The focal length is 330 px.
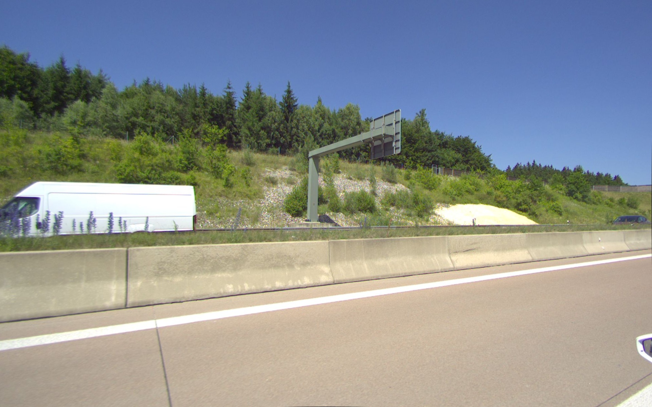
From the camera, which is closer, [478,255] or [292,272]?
[292,272]

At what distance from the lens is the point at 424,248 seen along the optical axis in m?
8.14

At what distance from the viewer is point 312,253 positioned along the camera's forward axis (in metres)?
6.55

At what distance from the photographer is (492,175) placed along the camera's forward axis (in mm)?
61844

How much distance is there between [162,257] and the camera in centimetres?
523

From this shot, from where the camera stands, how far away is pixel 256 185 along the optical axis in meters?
36.6

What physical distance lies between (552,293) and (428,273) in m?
2.36

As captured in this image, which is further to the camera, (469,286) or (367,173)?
(367,173)

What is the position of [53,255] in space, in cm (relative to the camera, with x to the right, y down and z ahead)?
(-375, 65, 456)

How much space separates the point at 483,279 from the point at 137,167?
31613 millimetres

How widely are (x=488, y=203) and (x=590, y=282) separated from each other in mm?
51827

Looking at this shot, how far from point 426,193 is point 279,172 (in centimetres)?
2039

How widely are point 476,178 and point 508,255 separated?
5637 cm

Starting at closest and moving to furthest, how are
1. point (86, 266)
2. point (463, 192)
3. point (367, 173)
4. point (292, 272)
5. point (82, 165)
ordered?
point (86, 266) < point (292, 272) < point (82, 165) < point (367, 173) < point (463, 192)

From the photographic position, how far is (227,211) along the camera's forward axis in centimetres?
1428

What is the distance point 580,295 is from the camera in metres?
5.68

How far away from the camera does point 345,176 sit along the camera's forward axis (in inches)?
1944

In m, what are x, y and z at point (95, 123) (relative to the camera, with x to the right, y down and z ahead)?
(-33.15, -11.35, 47.62)

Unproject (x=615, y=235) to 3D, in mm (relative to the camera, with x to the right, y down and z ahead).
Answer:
(11683, 1144, 13631)

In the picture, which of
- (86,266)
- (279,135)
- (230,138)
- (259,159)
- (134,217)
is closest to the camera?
(86,266)

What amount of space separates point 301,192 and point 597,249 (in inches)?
1031

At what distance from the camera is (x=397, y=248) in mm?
7672

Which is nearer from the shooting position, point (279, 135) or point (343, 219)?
point (343, 219)
